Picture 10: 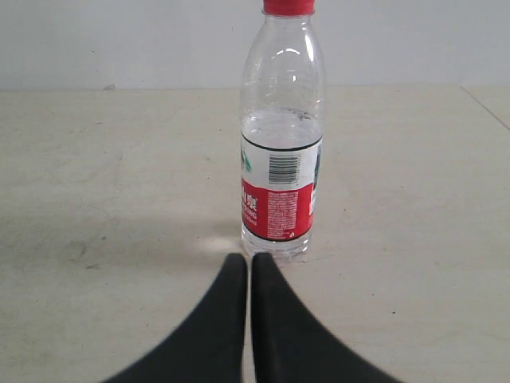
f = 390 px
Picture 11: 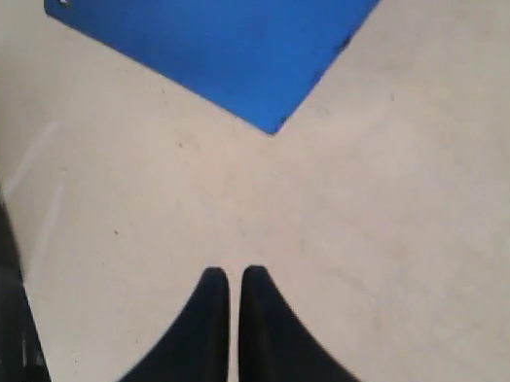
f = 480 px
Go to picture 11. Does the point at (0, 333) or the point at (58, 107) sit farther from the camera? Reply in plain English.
The point at (58, 107), I'd say.
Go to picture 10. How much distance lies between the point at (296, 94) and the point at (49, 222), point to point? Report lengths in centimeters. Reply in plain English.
Close to 28.2 centimeters.
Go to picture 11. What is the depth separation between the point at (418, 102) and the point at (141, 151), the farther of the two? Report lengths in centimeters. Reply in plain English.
13.0 centimeters farther.
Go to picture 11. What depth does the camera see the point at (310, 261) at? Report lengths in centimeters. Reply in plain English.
It's roughly 27.6 centimeters from the lens.
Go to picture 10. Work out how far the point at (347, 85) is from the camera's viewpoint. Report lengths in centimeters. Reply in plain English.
I'd say 69.1 centimeters.
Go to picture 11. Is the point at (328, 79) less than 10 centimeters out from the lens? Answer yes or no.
no
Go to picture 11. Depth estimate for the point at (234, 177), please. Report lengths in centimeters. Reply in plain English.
33.0 centimeters from the camera.
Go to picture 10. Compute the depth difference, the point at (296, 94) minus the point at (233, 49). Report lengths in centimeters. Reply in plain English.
-36.9 centimeters, approximately.
